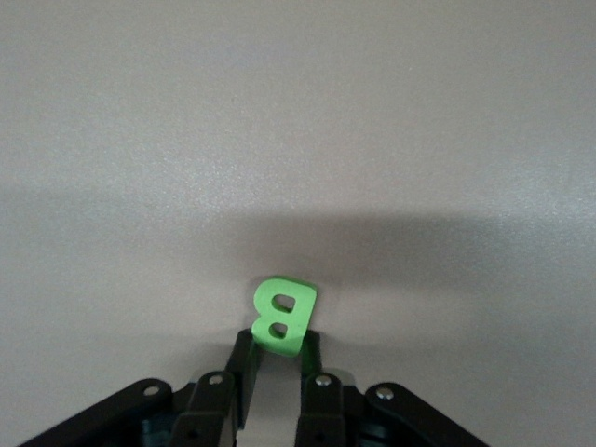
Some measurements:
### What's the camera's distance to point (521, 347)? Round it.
That's 16 cm.

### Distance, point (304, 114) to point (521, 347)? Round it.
About 14 cm apart.

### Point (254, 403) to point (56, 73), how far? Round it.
About 17 cm, straight-line.

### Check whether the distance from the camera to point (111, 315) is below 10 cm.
No.

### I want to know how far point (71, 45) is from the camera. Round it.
I'd estimate 16 cm.

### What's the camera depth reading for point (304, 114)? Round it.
It's about 16 cm away.

